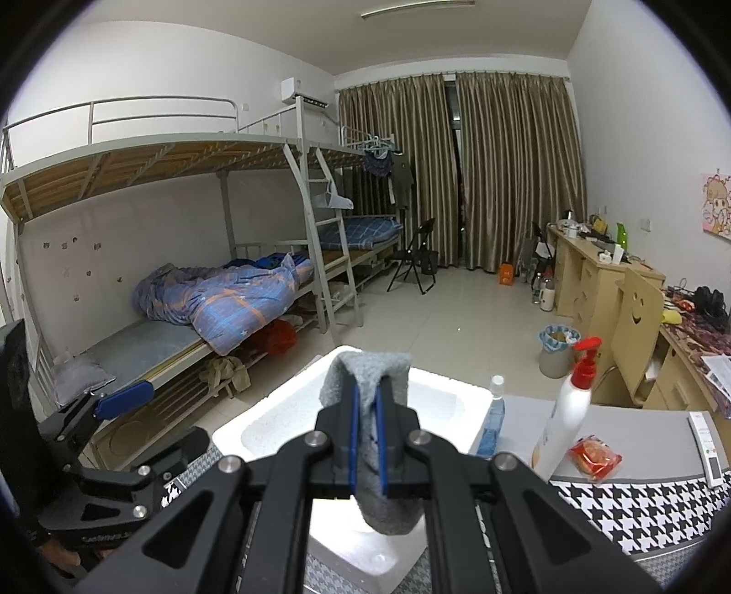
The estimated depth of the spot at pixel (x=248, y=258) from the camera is 2.32 m.
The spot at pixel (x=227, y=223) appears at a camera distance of 2.27 m.
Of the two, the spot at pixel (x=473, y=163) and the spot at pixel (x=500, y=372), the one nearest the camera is the spot at pixel (x=500, y=372).
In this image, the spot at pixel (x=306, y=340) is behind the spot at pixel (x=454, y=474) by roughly 2.08 m.
